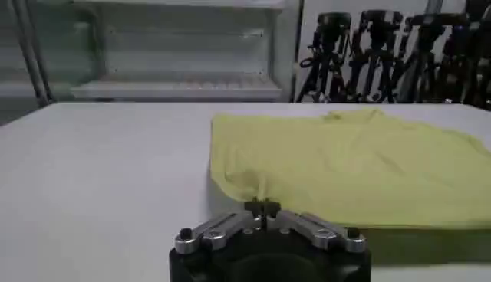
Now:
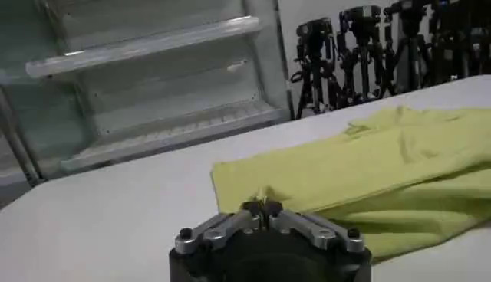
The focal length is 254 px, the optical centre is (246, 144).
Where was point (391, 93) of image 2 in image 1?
[389, 101]
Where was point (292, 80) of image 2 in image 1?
[301, 64]
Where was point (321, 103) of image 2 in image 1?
[322, 93]
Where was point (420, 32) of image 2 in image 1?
[432, 50]
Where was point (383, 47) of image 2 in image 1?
[395, 56]
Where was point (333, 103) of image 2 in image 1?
[332, 96]
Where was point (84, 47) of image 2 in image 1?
out of view
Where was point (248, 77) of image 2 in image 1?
[261, 51]
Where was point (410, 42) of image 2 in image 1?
[420, 57]
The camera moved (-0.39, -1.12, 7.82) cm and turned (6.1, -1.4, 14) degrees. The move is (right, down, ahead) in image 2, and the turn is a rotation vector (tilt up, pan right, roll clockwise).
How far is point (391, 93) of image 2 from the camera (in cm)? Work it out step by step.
In image 1: (389, 101)
Lens distortion: small
Corrected for the turn = (389, 101) rotated by (-6.1, 1.4, -14) degrees = (383, 94)
Parallax in x = 383 - 391 = -8 px, too small to triangulate
Estimated depth ≈ 134.4 cm
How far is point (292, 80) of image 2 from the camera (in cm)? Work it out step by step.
In image 1: (301, 64)
Lens distortion: small
Corrected for the turn = (301, 64) rotated by (-6.1, 1.4, -14) degrees = (288, 81)
Parallax in x = 288 - 292 = -4 px, too small to triangulate
Estimated depth ≈ 136.4 cm
